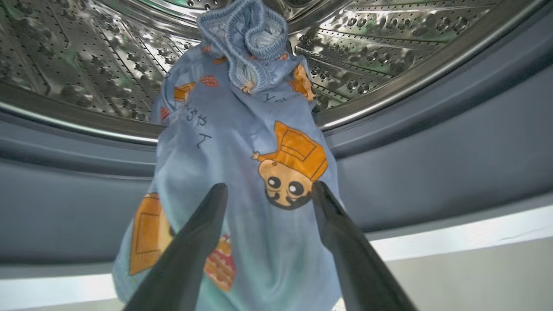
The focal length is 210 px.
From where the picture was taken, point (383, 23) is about 25.3 cm away.
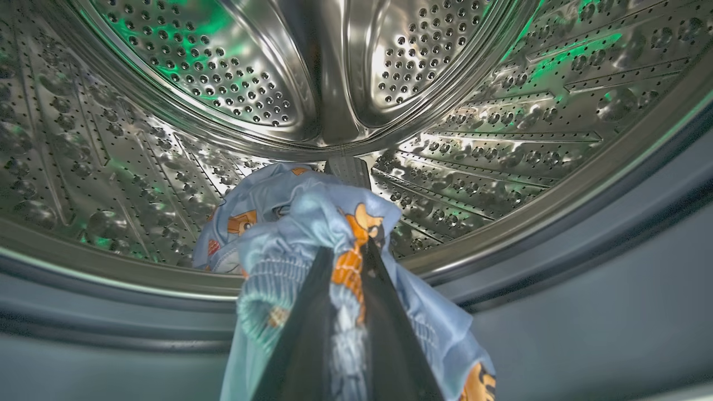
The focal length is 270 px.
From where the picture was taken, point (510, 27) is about 27.0 cm away.
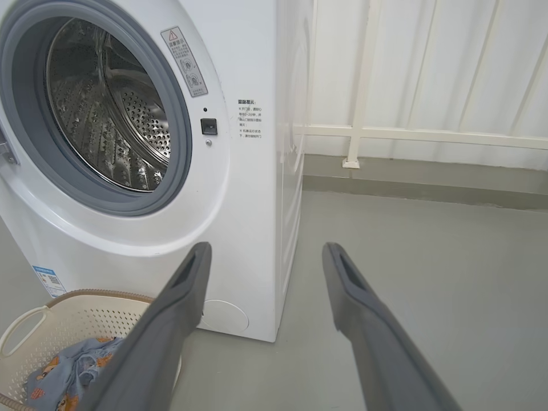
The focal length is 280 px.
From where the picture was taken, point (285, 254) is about 54.3 cm away.
